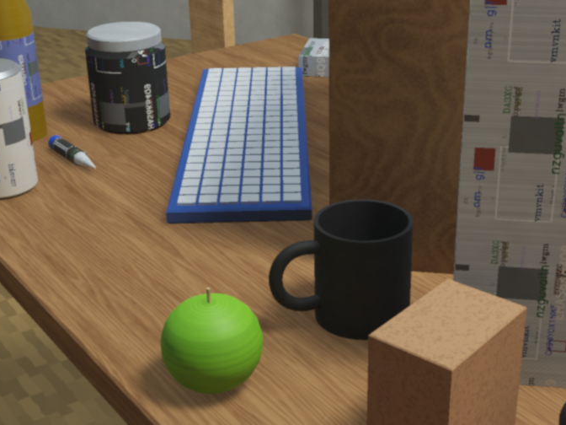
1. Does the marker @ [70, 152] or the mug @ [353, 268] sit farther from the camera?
the marker
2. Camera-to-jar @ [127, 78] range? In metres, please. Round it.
about 1.02 metres
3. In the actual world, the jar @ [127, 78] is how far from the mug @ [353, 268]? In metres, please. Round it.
about 0.47 metres
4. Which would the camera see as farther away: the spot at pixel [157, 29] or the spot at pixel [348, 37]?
the spot at pixel [157, 29]
